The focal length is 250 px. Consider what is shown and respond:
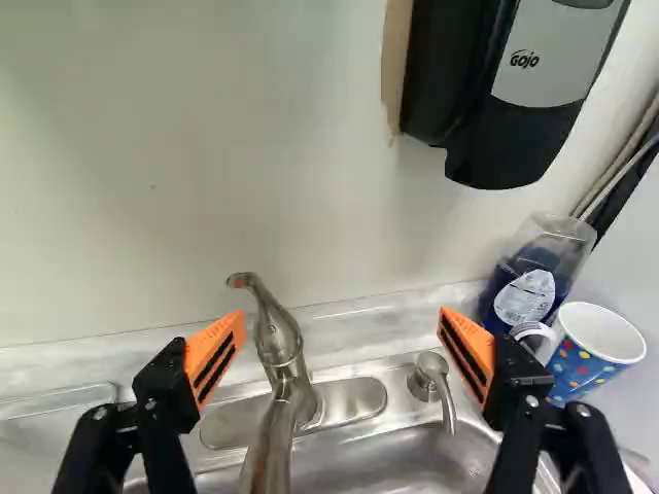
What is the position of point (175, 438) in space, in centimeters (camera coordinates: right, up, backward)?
(-6.2, -6.9, -9.1)

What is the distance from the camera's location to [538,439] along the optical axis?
89mm

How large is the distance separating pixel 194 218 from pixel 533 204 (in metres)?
0.431

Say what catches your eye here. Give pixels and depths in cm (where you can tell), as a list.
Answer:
- soap dispenser (515, 98): 15.8 cm
- blue dotted cup (592, 351): 26.4 cm
- faucet (280, 345): 23.9 cm
- soap pump (431, 382)
- bottle (535, 272): 30.8 cm

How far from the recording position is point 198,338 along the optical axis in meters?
0.141

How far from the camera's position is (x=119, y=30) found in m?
0.163

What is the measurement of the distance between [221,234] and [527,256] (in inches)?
15.23

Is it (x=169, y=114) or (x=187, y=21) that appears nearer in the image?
(x=187, y=21)

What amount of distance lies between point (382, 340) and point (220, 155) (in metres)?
0.360

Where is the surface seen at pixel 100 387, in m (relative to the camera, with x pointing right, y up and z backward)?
(-0.349, -0.191, -0.349)

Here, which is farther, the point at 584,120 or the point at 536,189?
the point at 536,189

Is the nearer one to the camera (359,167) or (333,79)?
(333,79)

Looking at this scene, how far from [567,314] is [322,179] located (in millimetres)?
348

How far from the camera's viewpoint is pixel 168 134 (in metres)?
0.210

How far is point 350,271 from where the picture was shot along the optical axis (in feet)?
1.165

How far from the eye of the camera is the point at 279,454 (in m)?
0.160

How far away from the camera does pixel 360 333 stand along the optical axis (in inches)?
16.02

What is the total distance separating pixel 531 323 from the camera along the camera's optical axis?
0.320 metres
